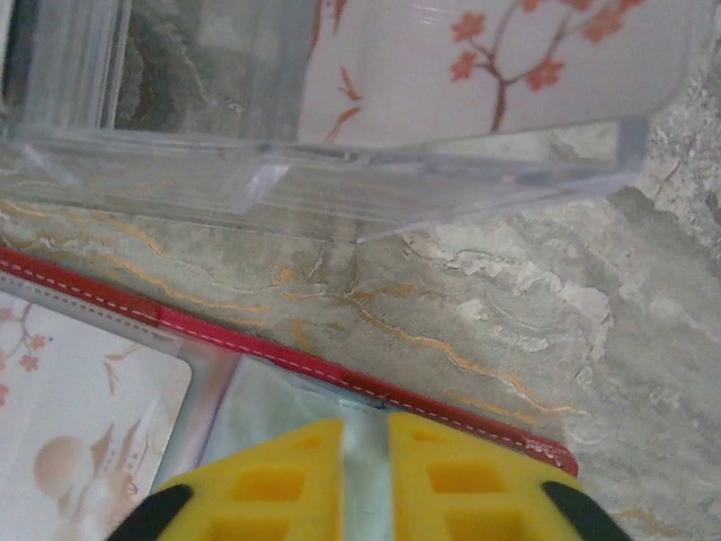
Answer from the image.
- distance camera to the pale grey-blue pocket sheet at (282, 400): 10 cm
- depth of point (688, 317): 10 cm
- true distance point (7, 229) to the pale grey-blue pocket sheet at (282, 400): 8 cm
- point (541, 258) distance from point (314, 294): 5 cm
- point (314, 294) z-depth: 10 cm
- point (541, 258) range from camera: 10 cm
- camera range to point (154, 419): 10 cm
